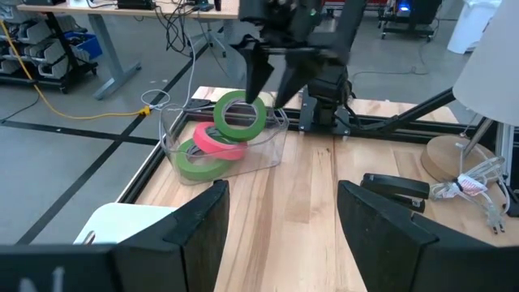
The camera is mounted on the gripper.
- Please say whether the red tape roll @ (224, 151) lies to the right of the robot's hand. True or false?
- False
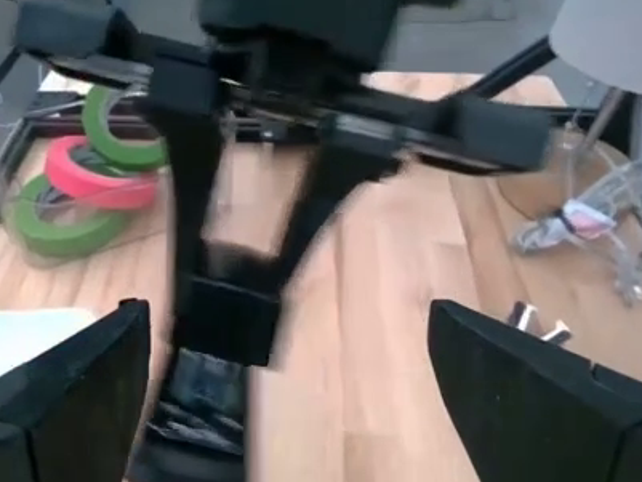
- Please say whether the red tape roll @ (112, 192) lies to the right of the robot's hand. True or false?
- False
